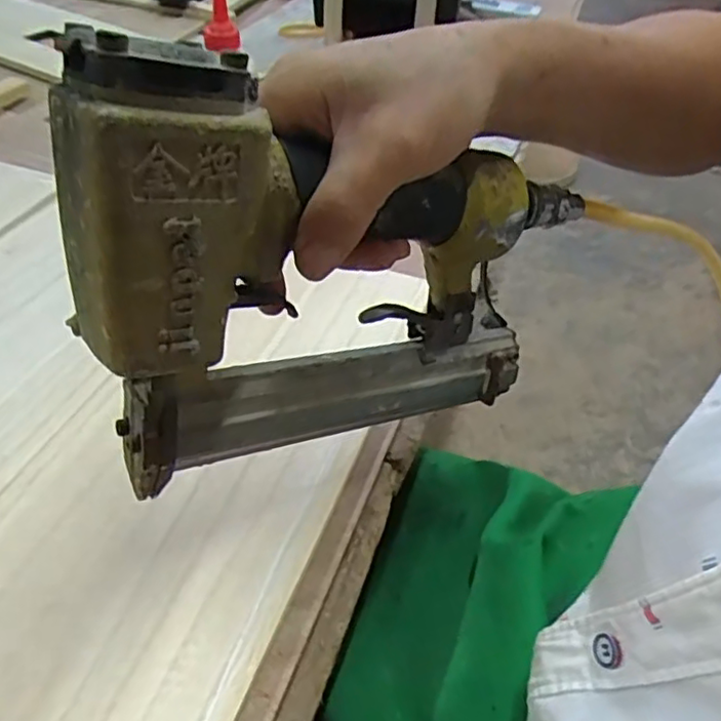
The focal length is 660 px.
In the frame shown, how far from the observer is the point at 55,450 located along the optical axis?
34.5cm

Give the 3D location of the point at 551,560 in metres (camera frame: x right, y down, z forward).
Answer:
(0.104, 0.109, 0.361)

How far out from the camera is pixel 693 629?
19.3 cm

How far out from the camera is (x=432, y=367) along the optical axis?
0.333m

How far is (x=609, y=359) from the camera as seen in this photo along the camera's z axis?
61.13 inches

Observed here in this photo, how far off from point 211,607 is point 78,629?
55mm

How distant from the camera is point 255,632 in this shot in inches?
11.09

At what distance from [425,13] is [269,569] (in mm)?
628

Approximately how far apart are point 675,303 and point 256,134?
1.872 metres

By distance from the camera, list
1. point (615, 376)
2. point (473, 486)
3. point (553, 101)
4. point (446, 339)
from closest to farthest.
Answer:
point (553, 101)
point (446, 339)
point (473, 486)
point (615, 376)

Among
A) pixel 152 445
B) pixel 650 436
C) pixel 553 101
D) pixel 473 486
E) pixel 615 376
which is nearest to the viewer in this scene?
pixel 152 445

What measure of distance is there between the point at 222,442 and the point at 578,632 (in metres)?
0.157

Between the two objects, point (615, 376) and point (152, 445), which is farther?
point (615, 376)

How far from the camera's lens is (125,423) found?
265 mm

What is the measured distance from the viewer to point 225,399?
27.0cm

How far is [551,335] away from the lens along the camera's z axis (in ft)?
5.250

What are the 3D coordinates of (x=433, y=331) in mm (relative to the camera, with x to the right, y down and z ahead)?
(36, -14, 327)

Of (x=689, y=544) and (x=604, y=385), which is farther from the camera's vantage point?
(x=604, y=385)

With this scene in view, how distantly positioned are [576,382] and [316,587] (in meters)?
1.296

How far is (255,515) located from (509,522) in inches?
6.27

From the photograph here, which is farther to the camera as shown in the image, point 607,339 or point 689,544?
point 607,339

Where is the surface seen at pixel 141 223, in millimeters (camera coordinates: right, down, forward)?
(-65, -41, 196)

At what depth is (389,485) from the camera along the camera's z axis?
1.258ft
